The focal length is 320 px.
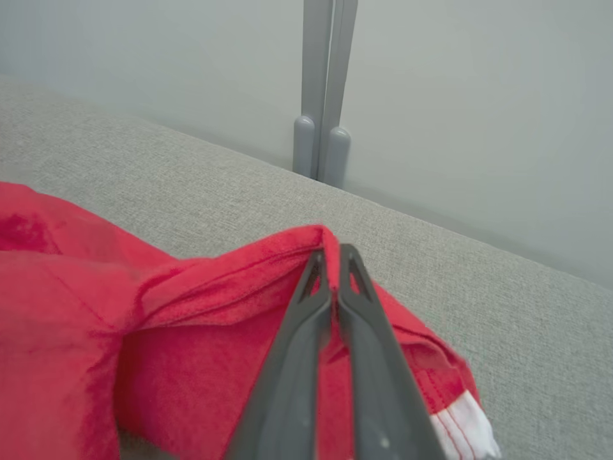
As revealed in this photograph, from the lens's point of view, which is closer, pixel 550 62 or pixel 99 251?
pixel 99 251

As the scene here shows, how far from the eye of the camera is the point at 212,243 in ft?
0.794

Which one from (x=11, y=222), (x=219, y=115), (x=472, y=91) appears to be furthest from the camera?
(x=219, y=115)

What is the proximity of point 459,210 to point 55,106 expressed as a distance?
594 mm

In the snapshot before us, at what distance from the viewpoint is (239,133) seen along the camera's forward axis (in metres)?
0.651

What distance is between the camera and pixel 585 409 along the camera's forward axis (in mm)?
184

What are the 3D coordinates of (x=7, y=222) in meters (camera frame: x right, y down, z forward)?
(-0.179, -0.005, 0.191)

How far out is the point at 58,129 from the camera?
0.319 m

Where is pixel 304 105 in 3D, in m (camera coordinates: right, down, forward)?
(-0.003, -0.215, 0.541)

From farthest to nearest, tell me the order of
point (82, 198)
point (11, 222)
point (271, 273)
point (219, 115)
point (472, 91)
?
1. point (219, 115)
2. point (472, 91)
3. point (82, 198)
4. point (11, 222)
5. point (271, 273)

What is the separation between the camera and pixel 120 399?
168 mm

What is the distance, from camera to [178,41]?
56.1 cm

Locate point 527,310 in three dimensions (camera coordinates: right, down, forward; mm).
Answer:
(168, 61, 230)

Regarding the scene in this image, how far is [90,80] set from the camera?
0.736 meters

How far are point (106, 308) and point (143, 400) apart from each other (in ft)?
0.172

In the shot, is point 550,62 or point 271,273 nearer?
point 271,273

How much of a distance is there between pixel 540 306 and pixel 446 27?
34.3cm

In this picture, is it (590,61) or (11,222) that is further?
(590,61)

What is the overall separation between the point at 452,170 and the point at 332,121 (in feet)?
0.709

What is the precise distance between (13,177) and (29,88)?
18.1cm

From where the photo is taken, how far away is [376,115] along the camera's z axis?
497 mm

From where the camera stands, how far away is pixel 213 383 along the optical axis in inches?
6.37

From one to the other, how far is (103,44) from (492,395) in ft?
2.766
